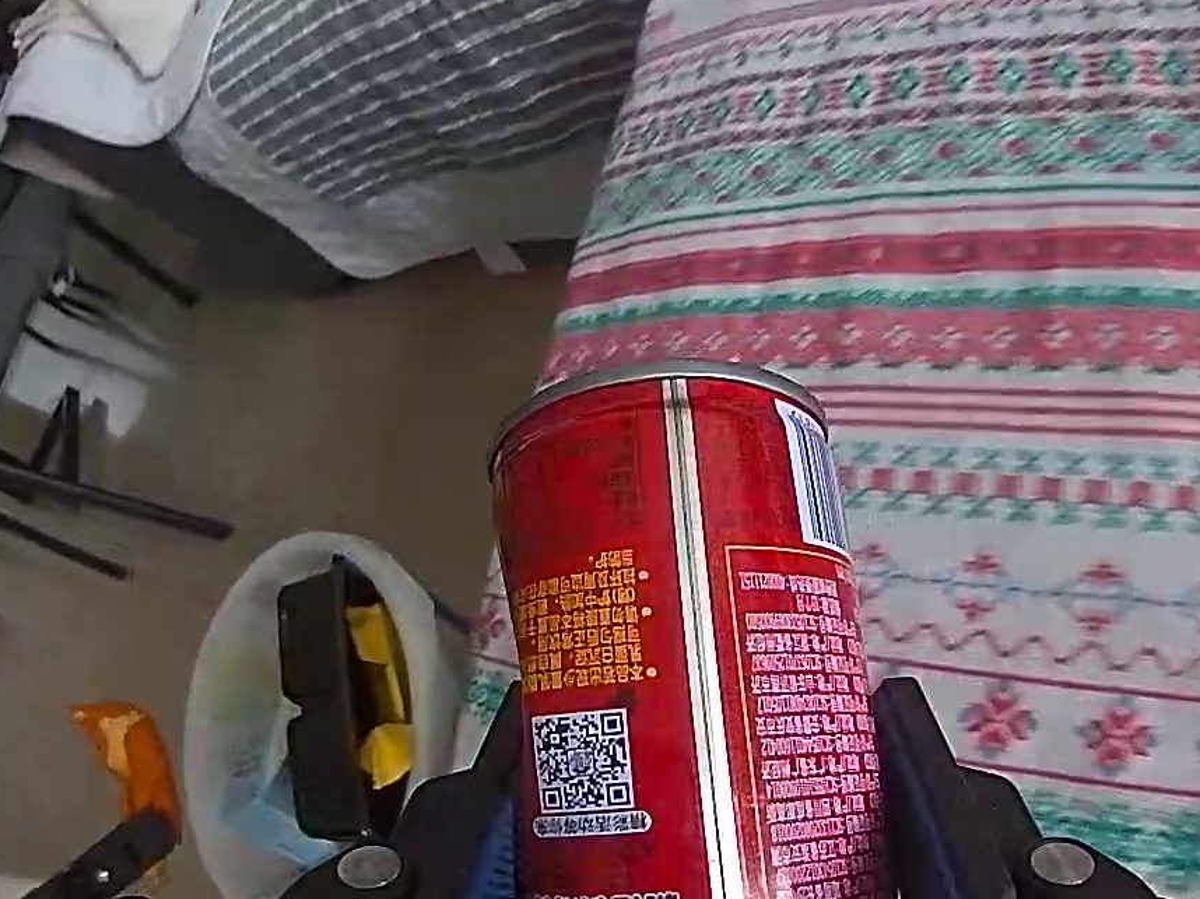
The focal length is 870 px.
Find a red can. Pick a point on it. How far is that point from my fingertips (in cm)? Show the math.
Where the fingertips would meet: at (724, 723), depth ≈ 12.9 cm
Red can: at (706, 898), depth ≈ 8.3 cm
Forward = object depth - fingertip depth = 8.3 - 12.9 = -4.6 cm
Right of the fingertips ≈ -0.2 cm
Down from the fingertips ≈ 0.6 cm
Straight-line distance = √(forward² + right² + down²) = √((-4.6)² + (-0.2)² + 0.6²) = 4.6 cm
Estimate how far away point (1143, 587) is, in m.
0.18
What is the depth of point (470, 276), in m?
0.88
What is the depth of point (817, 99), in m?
0.27
